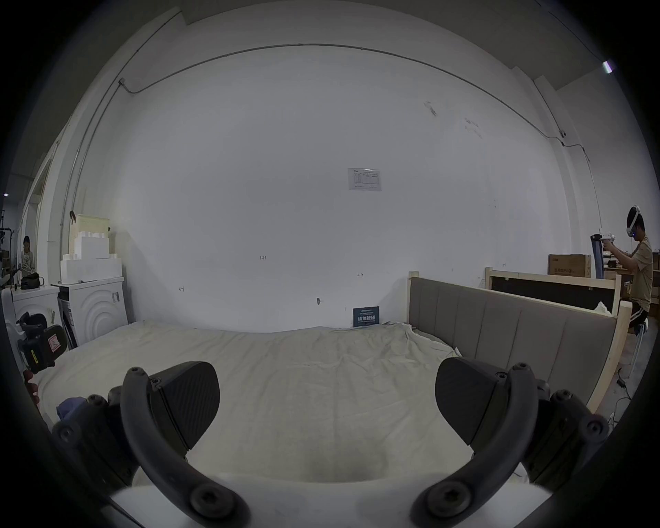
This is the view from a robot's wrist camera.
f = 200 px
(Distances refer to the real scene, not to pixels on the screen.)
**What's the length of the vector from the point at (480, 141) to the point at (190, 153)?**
259.4 cm

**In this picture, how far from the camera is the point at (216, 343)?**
87.3 cm

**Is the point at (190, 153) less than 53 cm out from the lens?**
no

